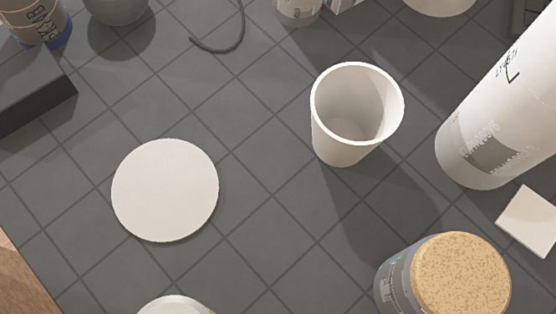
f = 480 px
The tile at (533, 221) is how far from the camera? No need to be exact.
Approximately 434 millimetres.

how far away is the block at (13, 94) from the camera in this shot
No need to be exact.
Approximately 414 millimetres.

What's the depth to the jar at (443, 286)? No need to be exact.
Approximately 305 millimetres.

